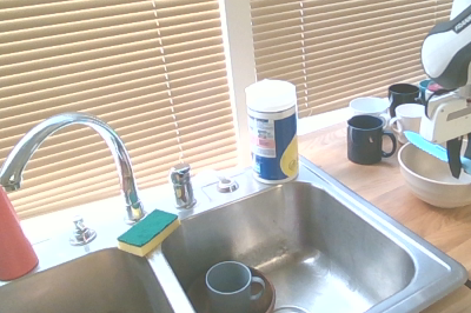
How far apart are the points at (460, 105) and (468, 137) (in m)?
0.104
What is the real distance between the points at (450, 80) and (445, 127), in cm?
16.2
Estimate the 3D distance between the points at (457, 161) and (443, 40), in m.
0.299
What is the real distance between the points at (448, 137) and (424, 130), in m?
0.046
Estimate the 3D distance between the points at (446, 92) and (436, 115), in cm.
4.7
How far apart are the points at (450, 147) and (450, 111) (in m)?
0.088
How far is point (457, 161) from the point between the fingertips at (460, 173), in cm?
4.8
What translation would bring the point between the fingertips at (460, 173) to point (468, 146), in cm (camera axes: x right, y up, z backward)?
1.0, 5.3, 1.0
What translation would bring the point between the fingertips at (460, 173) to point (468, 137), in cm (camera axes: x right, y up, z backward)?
0.7, 7.1, 1.6
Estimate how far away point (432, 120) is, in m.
0.791
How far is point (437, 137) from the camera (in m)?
0.806
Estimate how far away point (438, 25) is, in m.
0.679
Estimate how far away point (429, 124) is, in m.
0.799
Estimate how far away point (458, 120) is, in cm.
81.8
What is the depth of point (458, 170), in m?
0.874
